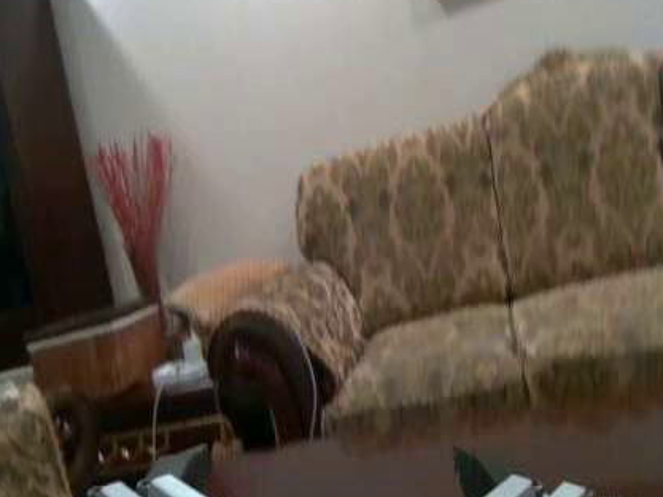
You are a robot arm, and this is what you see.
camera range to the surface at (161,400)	5.5 feet
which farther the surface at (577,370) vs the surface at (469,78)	The surface at (469,78)
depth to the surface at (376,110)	7.3 feet
